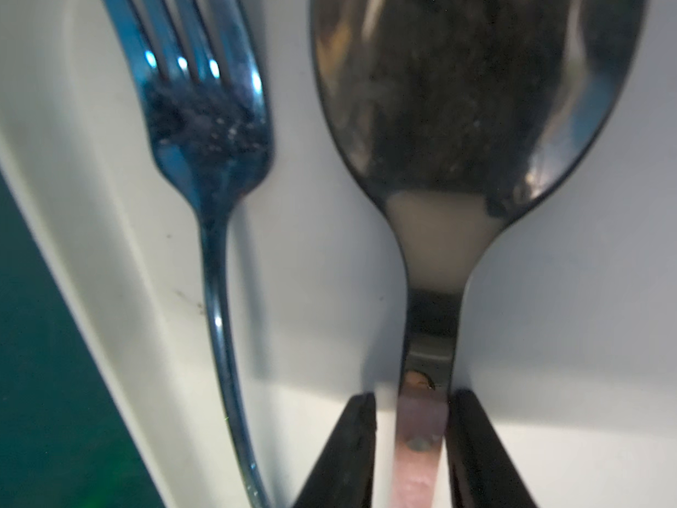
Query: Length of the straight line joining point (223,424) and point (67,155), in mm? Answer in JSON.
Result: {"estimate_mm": 79}
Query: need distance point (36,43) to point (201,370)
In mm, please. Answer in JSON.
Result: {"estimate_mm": 77}
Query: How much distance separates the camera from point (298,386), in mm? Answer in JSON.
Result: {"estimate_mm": 105}
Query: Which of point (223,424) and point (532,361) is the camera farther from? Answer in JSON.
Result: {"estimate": "point (223,424)"}
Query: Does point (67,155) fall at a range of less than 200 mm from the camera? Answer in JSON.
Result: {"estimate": true}
